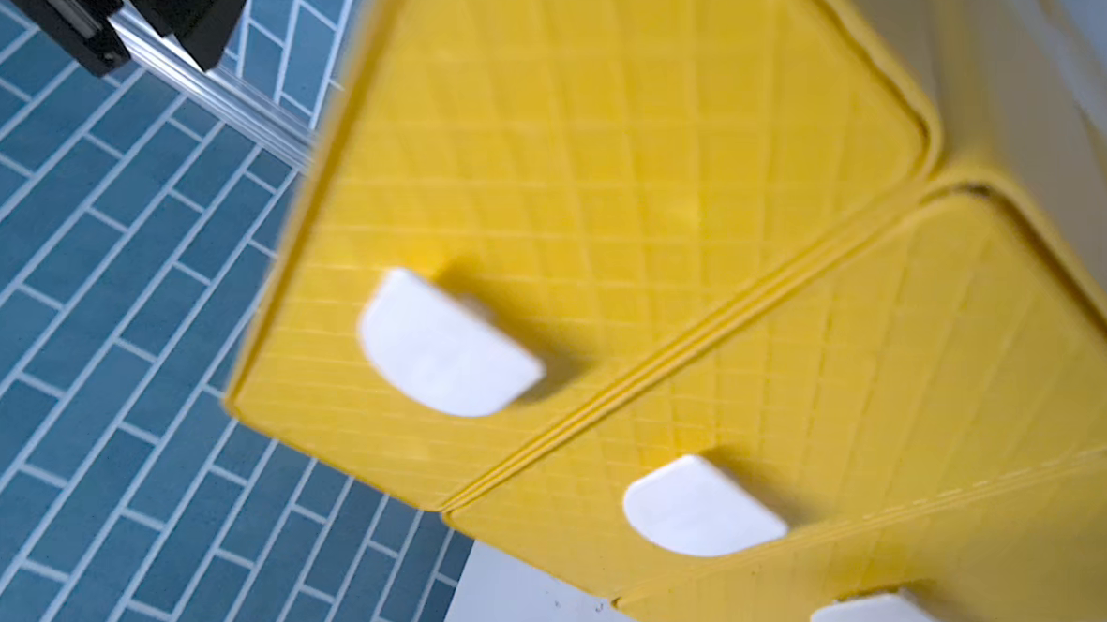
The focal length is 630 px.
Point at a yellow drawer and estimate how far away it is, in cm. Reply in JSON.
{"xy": [636, 99], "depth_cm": 9.1}
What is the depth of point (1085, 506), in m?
0.139
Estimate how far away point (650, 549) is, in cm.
19.7
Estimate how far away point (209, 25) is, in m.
0.260
